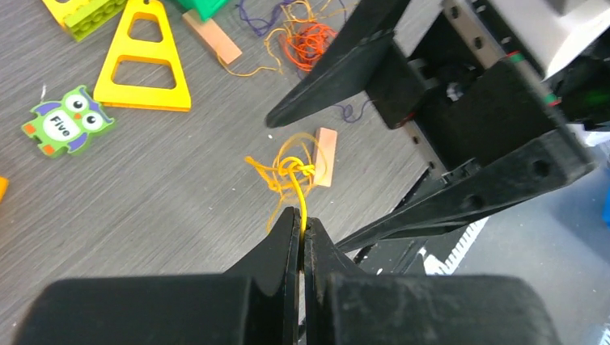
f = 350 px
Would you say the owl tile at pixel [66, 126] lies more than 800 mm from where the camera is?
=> no
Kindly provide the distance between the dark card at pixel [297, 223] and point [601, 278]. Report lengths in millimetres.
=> No dark card in view, so I can't say.
